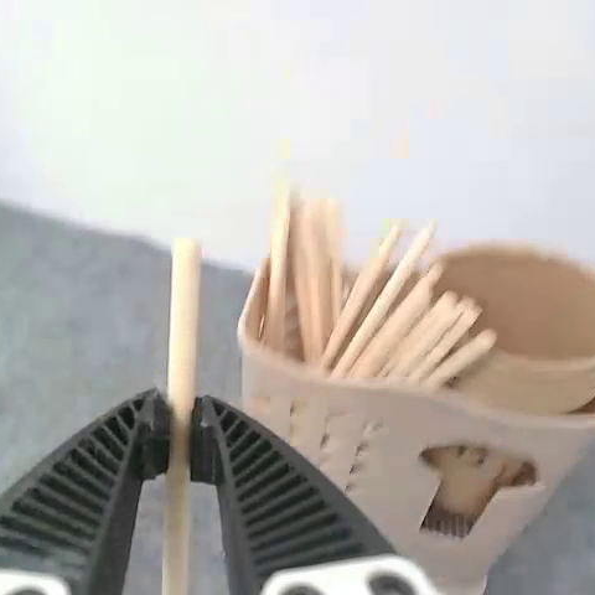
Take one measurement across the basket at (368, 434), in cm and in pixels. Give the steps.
Physical span ~ 14.7 cm
Opposite edges: (242, 381), (543, 505)
Span in pixels = sqrt((543 - 242)**2 + (505 - 381)**2) = 326 px
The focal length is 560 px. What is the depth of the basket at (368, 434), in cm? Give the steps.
Distance = focal length * physical span / span in pixels = 560 * 14.7 / 326 = 25.3 cm
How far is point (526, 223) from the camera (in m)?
0.39
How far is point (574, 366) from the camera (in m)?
0.20
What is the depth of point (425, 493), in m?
0.26
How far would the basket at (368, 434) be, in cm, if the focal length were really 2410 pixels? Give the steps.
Distance = focal length * physical span / span in pixels = 2410 * 14.7 / 326 = 108.7 cm
